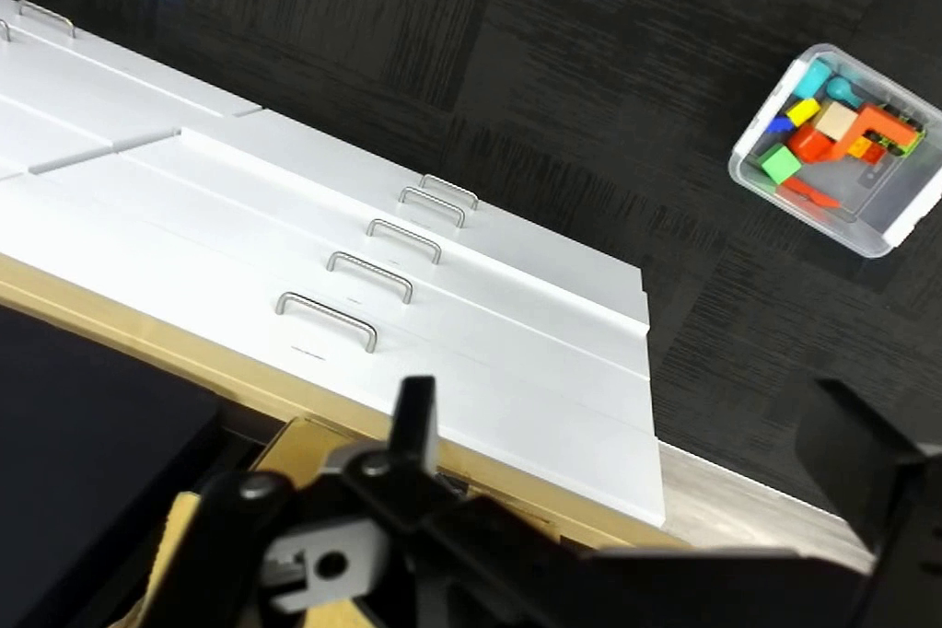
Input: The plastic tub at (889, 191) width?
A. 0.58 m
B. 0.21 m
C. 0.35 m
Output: C
